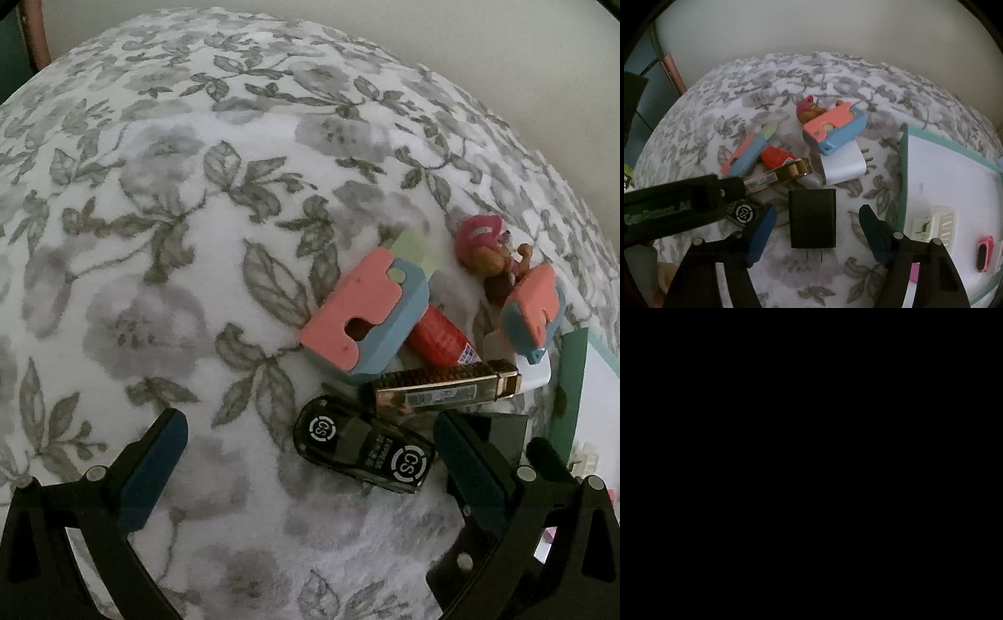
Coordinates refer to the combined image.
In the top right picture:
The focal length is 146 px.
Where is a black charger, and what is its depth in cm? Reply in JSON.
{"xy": [812, 218], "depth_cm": 11.4}
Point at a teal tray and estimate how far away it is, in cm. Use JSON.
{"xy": [904, 166], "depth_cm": 13.8}
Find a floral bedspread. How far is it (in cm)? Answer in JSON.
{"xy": [719, 118], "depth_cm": 23.2}
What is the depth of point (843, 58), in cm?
31.9
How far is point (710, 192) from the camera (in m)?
0.068
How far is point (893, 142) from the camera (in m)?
0.175
